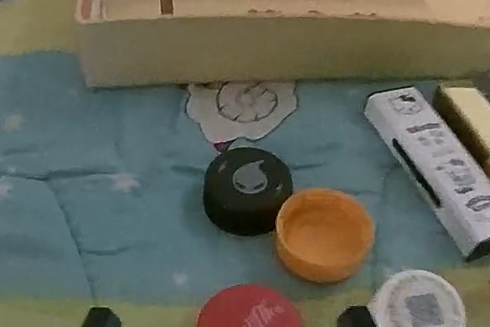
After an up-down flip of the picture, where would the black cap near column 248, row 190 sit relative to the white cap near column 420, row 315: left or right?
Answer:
Left
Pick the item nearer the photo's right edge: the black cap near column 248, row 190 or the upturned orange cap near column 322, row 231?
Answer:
The upturned orange cap
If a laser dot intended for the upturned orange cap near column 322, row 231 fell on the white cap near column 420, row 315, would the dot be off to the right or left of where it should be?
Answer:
Right
